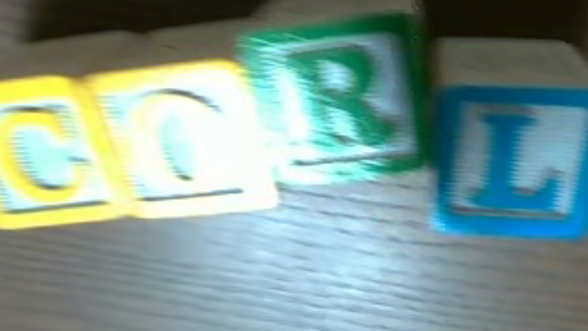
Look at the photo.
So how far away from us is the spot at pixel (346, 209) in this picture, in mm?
About 150 millimeters.
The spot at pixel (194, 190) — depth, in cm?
That's 11.8 centimeters.
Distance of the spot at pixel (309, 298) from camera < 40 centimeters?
yes
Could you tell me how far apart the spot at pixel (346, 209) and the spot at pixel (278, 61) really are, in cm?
My estimate is 5.6 centimeters.
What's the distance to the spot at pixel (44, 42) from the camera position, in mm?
Somewhere near 144 millimeters.
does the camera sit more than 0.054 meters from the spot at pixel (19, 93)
yes
